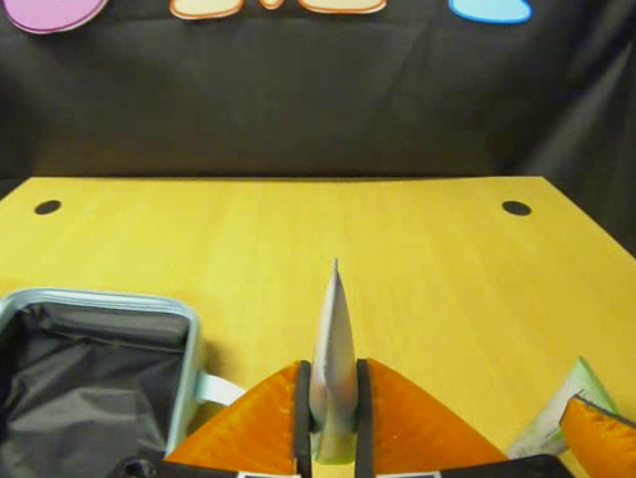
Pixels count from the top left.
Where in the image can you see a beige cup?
I can't spot any beige cup.
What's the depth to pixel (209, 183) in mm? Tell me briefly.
706mm.
